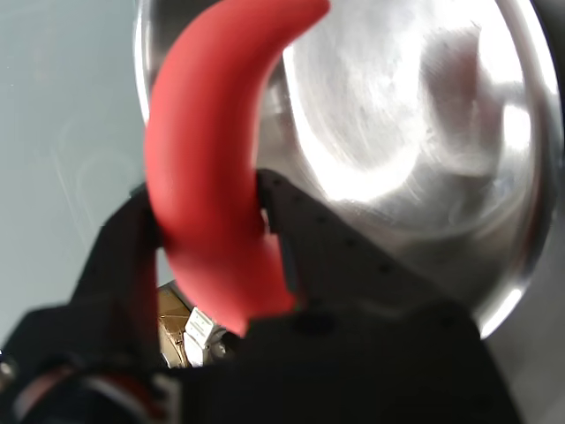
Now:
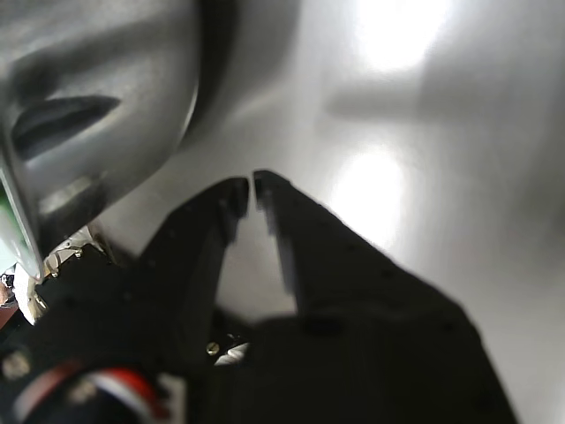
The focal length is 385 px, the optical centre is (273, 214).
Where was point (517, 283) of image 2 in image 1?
out of view
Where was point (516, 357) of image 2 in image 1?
out of view
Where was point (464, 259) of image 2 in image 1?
out of view
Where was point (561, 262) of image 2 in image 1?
out of view
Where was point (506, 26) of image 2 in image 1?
out of view
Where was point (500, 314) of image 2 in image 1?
out of view
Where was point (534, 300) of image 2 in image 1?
out of view
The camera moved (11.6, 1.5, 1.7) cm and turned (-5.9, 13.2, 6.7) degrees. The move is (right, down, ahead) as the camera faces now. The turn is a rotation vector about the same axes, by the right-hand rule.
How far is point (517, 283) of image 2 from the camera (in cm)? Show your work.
Match in image 1: out of view, so can't triangulate
Depth by eye ≈ 12.2 cm
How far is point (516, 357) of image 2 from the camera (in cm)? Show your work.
Match in image 1: out of view, so can't triangulate
Depth by eye ≈ 13.9 cm
